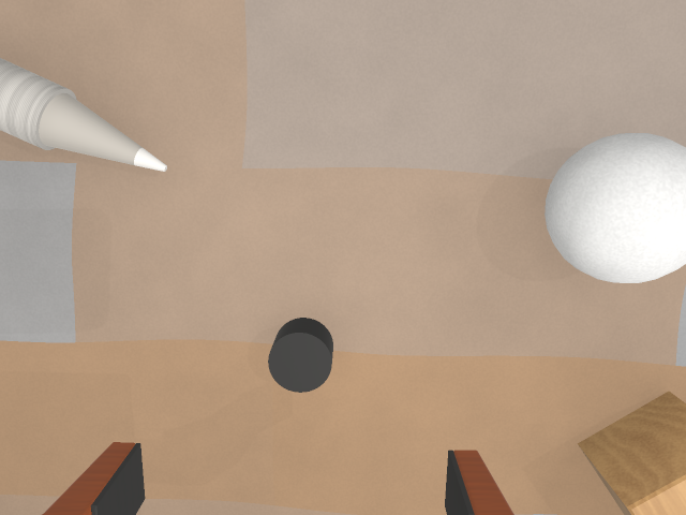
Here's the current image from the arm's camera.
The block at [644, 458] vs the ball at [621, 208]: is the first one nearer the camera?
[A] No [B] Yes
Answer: [A] No
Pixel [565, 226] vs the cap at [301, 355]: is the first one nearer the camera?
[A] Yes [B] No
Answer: [A] Yes
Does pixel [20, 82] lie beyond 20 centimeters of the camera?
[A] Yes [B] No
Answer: [B] No
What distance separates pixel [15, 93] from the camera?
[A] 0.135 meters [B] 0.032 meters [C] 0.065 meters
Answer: [A] 0.135 meters
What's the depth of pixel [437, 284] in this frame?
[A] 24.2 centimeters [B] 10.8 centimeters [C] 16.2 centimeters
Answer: [C] 16.2 centimeters
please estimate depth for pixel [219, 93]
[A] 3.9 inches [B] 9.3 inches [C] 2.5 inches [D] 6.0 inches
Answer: [D] 6.0 inches
